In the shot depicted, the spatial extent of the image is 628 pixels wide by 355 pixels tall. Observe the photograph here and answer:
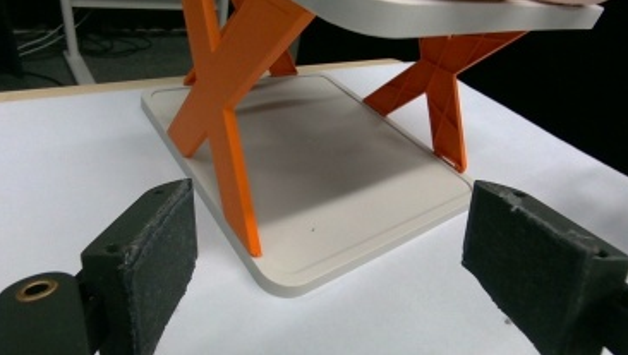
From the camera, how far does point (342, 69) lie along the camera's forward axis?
0.537 metres

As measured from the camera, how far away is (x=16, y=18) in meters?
1.680

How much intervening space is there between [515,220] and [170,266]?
0.076m

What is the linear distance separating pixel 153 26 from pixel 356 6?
236.2 centimetres

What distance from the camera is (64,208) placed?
0.235m

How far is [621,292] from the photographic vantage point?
2.66 inches

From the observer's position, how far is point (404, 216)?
0.295m

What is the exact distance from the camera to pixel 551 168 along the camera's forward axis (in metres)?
0.446

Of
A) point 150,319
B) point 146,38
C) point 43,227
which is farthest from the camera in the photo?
point 146,38

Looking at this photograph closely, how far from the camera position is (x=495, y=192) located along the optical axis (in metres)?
0.089

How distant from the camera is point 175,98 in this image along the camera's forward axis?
1.153 ft

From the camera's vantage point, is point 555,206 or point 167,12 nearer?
point 555,206

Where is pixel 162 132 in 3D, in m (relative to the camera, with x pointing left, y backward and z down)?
(0.130, -0.312, -0.038)

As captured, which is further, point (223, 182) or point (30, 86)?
point (30, 86)

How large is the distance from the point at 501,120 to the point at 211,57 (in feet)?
1.482

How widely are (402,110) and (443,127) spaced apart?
4.49 inches

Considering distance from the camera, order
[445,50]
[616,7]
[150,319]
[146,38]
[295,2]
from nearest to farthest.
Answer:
[150,319], [295,2], [445,50], [616,7], [146,38]

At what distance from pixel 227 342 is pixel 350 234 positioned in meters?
0.112

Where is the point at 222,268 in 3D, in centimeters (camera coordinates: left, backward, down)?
(5.8, -23.0, 5.7)

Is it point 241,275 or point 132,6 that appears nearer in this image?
point 241,275

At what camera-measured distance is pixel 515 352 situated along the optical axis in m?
0.234

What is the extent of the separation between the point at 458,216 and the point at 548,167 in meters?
0.196

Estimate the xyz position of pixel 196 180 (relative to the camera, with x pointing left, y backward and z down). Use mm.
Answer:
(88, -273, 3)
